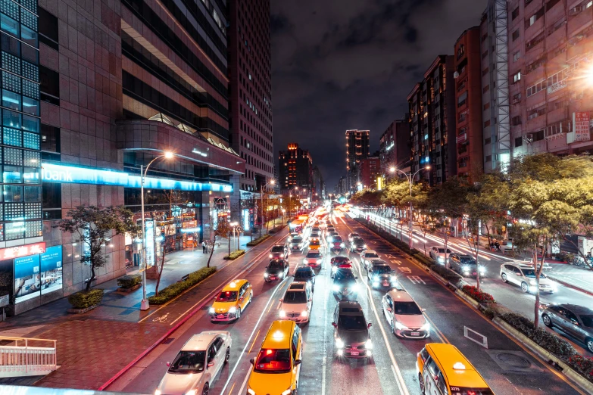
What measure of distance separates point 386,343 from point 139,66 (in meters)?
33.8

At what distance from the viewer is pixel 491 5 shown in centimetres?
4775

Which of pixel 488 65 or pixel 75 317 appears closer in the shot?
pixel 75 317

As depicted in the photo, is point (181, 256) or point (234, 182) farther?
point (234, 182)

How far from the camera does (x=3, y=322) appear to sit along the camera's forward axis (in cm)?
1825

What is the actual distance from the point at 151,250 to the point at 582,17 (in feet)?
165

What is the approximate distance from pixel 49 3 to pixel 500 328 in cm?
3519

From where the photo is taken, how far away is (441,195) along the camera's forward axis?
28.1 metres

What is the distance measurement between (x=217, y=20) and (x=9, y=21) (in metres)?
43.2

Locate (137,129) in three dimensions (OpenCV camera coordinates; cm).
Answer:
(-1437, -612, 2797)

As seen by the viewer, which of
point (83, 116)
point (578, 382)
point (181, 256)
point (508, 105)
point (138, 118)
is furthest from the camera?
point (508, 105)

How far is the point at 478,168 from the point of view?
107 feet

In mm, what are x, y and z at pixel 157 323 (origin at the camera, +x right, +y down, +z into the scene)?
(-8004, 7282, 17875)

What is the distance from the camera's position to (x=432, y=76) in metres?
77.4

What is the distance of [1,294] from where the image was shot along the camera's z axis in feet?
62.0

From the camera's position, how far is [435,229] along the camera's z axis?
30641 mm

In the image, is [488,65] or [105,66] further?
[488,65]

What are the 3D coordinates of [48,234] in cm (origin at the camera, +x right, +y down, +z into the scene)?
(-1705, 252, 2125)

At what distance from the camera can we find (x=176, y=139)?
32.8 metres

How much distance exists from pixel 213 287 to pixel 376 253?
15908 millimetres

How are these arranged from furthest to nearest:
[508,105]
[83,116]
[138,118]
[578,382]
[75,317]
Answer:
[508,105], [138,118], [83,116], [75,317], [578,382]

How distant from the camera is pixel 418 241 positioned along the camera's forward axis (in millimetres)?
50375

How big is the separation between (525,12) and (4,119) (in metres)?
56.1
